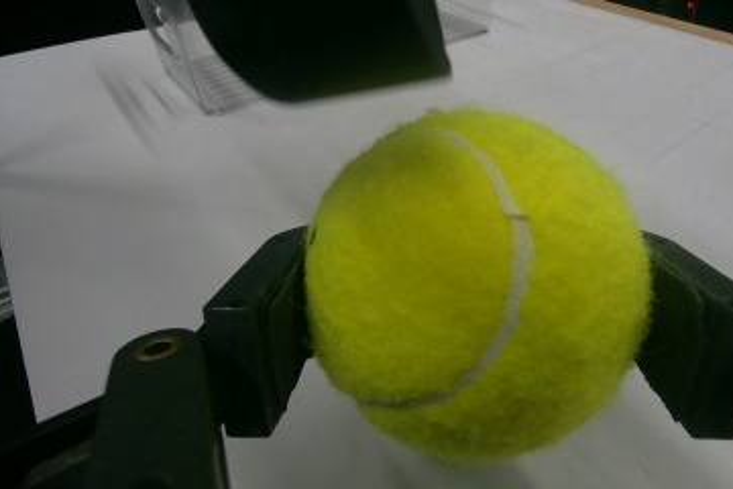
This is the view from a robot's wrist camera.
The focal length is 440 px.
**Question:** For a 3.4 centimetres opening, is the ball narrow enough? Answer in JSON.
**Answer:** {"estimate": false}

